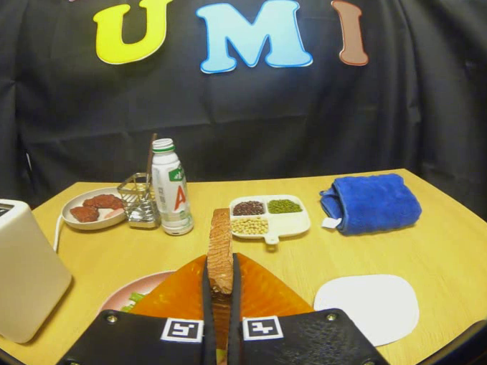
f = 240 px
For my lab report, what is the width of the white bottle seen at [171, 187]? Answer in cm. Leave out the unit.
6.2

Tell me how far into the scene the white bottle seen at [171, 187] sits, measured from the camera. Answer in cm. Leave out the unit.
39.3

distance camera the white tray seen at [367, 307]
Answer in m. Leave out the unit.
0.199

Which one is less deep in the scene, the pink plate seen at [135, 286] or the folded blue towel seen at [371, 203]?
pink plate

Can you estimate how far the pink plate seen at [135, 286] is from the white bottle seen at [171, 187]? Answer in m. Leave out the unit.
0.197

